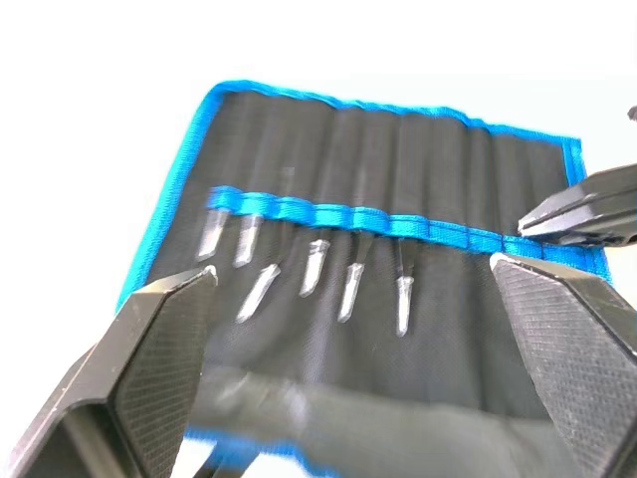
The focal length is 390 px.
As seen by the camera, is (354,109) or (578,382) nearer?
(578,382)

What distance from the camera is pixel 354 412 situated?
0.521 ft

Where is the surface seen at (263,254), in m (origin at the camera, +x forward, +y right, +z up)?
(0.190, -0.027, -0.007)

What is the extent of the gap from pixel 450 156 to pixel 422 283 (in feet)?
0.255

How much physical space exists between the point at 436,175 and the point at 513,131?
0.061m

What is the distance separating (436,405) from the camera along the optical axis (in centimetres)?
16.2

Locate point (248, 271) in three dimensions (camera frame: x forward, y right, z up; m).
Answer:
(0.186, -0.033, -0.015)

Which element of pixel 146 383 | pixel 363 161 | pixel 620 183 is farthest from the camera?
pixel 363 161

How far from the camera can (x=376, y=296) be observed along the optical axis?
0.183 metres

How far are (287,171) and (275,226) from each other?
3.4cm

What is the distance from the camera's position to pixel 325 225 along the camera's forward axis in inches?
7.75

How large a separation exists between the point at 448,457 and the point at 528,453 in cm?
3.1

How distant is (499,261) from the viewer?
4.08 inches

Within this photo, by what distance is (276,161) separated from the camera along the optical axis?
8.37 inches

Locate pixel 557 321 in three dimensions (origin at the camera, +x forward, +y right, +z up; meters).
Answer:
(0.077, 0.047, -0.016)

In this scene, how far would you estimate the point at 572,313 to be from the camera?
7.2 centimetres

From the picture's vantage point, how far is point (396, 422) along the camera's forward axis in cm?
15.8

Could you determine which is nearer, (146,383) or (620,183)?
(146,383)

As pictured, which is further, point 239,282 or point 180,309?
point 239,282

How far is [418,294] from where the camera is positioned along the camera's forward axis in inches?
7.28

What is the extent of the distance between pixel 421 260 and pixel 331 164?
70 millimetres

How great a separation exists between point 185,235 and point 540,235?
0.557 feet

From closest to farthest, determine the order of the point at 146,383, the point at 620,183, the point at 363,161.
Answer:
1. the point at 146,383
2. the point at 620,183
3. the point at 363,161
